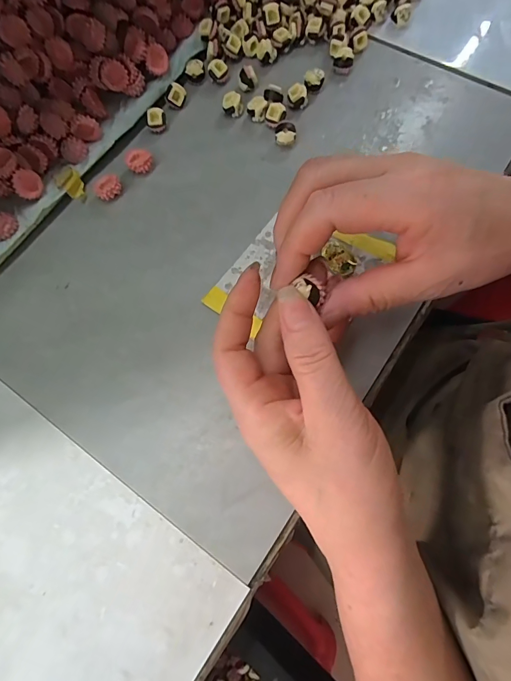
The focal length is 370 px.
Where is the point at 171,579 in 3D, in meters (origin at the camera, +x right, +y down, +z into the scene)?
(-0.048, 0.136, 0.211)

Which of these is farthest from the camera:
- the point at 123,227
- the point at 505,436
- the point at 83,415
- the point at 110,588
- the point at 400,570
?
the point at 123,227

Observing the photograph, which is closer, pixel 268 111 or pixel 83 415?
pixel 83 415

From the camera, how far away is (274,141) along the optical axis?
0.294 m

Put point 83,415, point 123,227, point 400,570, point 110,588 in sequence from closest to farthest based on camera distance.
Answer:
point 400,570 → point 110,588 → point 83,415 → point 123,227

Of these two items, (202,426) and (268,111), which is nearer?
(202,426)

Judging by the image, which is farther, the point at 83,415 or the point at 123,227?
the point at 123,227

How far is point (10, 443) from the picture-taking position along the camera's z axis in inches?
9.42

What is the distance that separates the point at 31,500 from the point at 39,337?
4.15 inches

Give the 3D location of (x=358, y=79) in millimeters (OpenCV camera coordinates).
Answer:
(86, -218, 310)

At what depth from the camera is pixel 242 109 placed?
303 mm

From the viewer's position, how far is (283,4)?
31.1cm

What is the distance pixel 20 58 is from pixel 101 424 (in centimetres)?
25.9

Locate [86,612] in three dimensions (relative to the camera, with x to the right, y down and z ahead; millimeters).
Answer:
(-94, 153, 208)

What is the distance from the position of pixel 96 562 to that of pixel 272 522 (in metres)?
0.104

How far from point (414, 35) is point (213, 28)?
0.173m

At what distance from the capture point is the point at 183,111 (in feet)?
1.017

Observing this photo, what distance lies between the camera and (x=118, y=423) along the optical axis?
0.777 feet

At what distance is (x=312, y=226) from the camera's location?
0.542 ft

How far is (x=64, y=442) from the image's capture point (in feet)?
0.775

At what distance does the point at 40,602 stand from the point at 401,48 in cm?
47.9

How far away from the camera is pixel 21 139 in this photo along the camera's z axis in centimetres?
27.0

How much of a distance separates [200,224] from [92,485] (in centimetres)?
19.5
